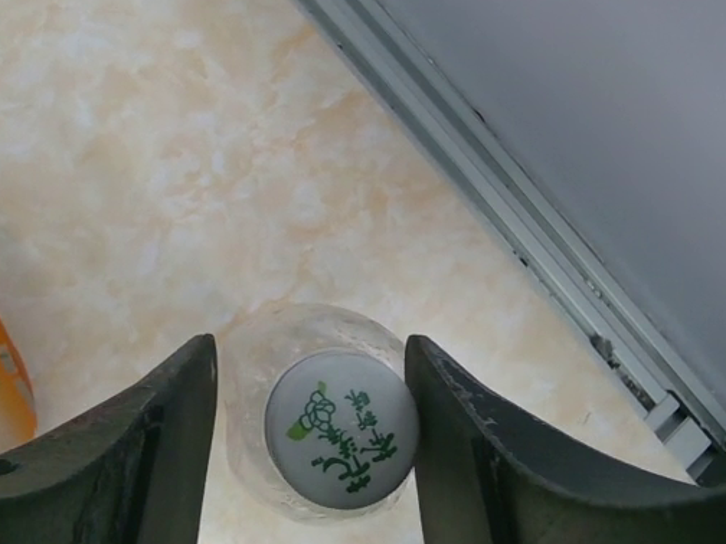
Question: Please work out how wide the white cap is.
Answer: Approximately 29 millimeters

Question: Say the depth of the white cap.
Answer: Approximately 114 millimeters

